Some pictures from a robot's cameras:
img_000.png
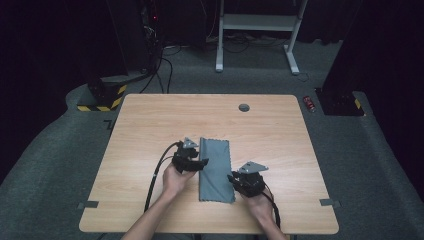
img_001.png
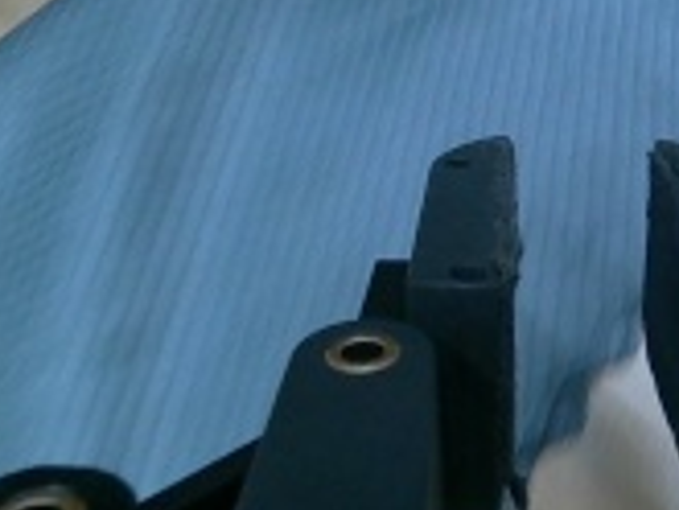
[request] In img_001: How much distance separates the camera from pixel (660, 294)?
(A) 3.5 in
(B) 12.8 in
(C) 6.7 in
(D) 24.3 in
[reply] (A)
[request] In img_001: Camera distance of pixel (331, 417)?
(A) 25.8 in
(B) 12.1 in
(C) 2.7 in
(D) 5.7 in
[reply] (C)
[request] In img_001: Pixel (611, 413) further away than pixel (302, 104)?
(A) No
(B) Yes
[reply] (A)
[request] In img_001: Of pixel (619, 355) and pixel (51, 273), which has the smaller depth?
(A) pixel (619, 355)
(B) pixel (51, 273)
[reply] (A)
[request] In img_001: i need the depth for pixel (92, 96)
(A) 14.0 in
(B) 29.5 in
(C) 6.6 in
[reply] (C)
